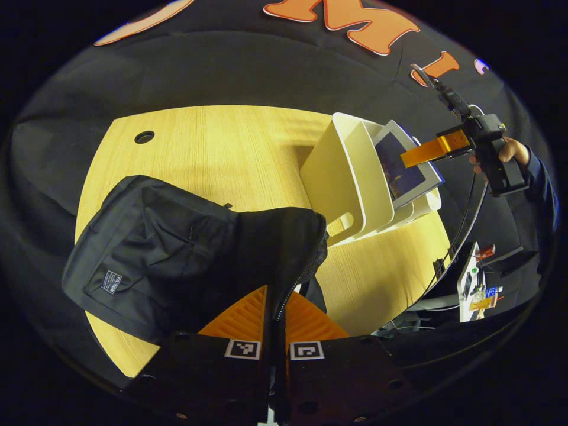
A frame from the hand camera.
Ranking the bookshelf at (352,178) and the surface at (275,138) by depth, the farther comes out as the surface at (275,138).
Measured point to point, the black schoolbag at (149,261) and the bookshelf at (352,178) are 35.7 centimetres apart.
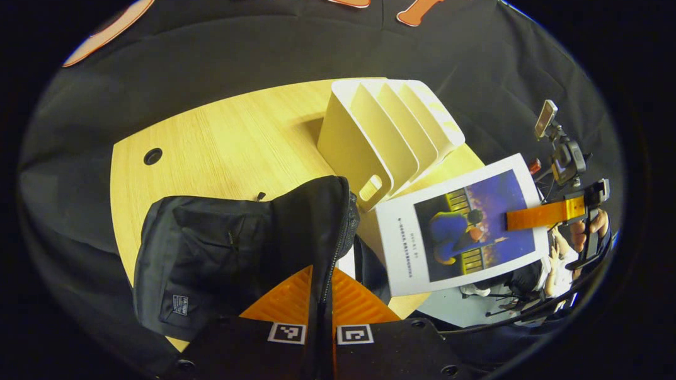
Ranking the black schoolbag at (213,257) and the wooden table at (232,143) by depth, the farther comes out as the wooden table.
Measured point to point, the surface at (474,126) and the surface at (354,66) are 82.9 centimetres apart.
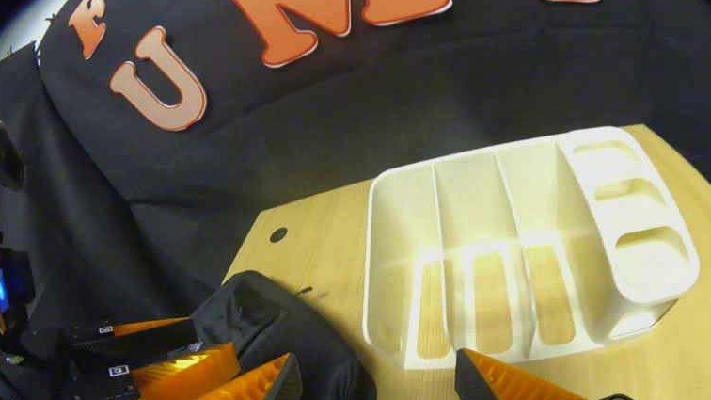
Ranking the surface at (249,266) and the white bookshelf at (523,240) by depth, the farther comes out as the surface at (249,266).
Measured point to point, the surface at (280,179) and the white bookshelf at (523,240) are 61.0 centimetres apart.
